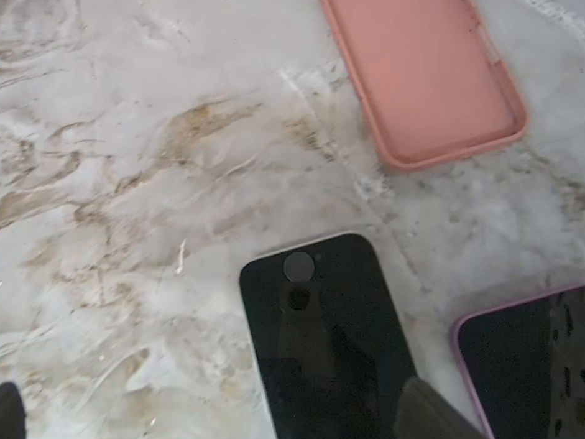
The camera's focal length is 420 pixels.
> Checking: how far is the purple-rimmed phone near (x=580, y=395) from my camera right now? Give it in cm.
roughly 21cm
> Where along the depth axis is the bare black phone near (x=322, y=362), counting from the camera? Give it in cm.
roughly 21cm
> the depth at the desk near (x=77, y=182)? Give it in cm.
roughly 23cm
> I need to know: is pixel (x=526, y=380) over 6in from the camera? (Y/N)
Y
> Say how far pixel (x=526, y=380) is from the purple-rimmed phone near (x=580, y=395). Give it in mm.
roughly 19mm
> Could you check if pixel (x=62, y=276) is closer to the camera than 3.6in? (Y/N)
N
